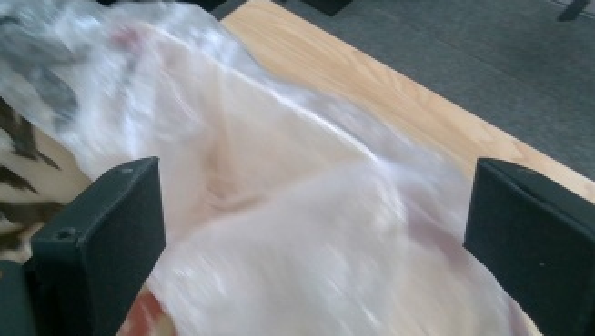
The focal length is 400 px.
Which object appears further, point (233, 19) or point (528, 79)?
point (528, 79)

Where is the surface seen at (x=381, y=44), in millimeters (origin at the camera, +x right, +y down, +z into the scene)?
(308, -457, 1452)

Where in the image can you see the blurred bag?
[290, 246]

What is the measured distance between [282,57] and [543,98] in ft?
3.50

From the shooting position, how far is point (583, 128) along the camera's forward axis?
119.9 centimetres

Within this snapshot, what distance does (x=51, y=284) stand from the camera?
0.06 meters

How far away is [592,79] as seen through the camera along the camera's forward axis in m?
1.28

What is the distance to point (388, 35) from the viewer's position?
1468 millimetres

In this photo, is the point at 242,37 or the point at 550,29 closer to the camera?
the point at 242,37

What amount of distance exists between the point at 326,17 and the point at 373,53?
0.27m

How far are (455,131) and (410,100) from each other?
2.65 inches

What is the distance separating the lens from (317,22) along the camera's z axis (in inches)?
60.51

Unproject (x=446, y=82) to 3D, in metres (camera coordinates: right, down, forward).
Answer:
(0.501, -0.288, 1.337)

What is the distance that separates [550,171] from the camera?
17.02 inches

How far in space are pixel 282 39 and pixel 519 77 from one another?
1.06m

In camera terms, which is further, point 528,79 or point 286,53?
point 528,79

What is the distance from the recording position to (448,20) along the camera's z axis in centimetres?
147.4

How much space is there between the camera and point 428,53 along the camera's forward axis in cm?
140.7
